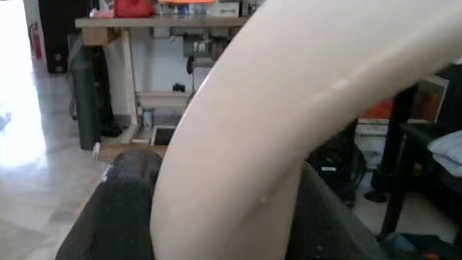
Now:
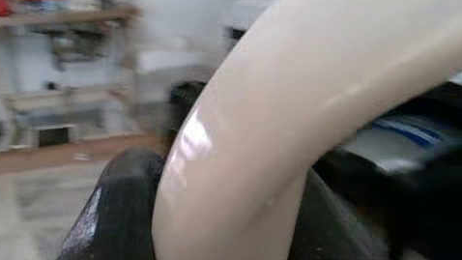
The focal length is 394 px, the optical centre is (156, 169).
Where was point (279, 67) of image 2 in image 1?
moved
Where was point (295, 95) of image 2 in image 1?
moved
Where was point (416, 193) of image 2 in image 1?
out of view
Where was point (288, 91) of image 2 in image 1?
moved
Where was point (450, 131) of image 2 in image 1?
out of view
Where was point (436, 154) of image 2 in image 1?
out of view
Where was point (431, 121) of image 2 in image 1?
out of view
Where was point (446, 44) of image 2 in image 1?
on the gripper
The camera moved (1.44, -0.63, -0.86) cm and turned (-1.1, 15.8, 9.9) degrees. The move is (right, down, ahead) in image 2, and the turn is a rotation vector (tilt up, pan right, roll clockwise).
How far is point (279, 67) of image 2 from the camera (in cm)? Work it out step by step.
Same point in image 1: it moved, so can't triangulate
Depth by eye ≈ 6.9 cm
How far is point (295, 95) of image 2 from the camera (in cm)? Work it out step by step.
Same point in image 1: it moved, so can't triangulate
Depth by eye ≈ 6.9 cm
